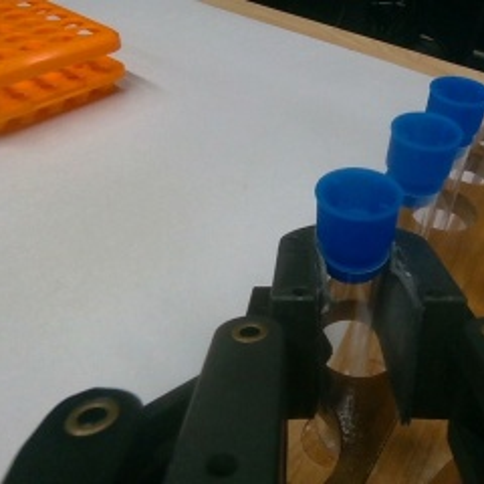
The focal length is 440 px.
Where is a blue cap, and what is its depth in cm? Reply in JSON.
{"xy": [357, 194], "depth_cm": 8.0}
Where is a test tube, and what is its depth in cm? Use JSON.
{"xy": [424, 132], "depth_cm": 8.5}
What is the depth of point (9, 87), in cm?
30.9
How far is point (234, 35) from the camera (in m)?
0.473
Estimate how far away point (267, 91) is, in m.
0.380
